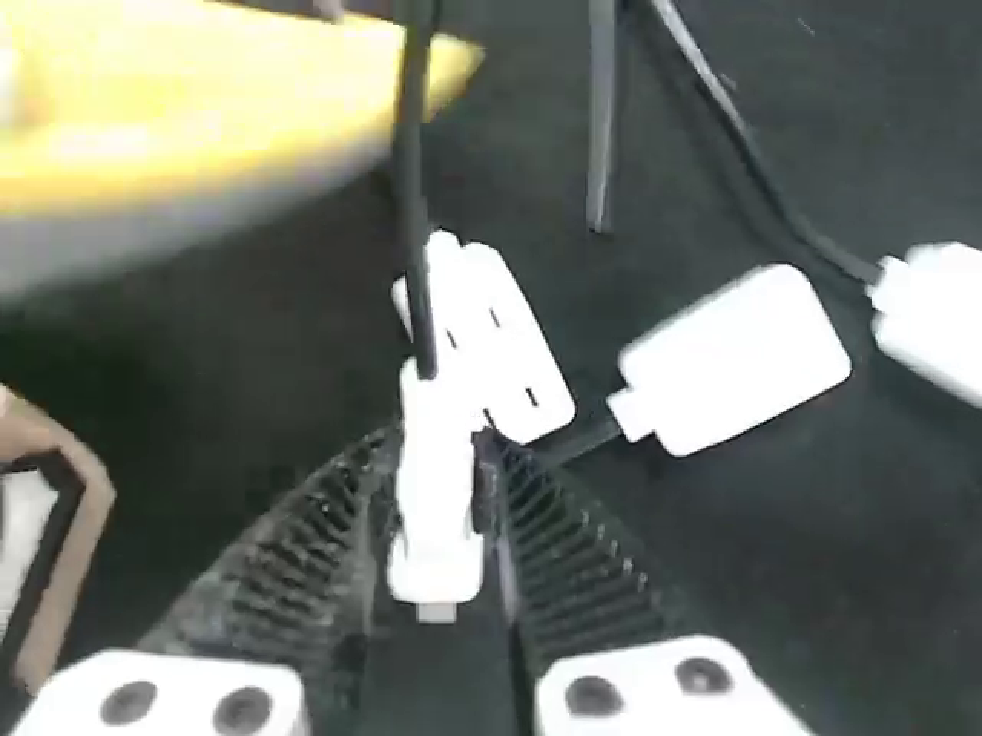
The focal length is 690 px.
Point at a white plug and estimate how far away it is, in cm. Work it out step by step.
Location: (925, 298)
Edge pixels: (924, 246), (924, 377)
Apparent span = 377 - 246 = 131 px
True span ~ 3.5 cm
Distance = focal length * true span / apparent span = 690 * 3.5 / 131 = 18.4 cm
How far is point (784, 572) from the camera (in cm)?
19.3
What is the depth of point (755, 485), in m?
0.19
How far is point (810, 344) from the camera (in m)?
0.17
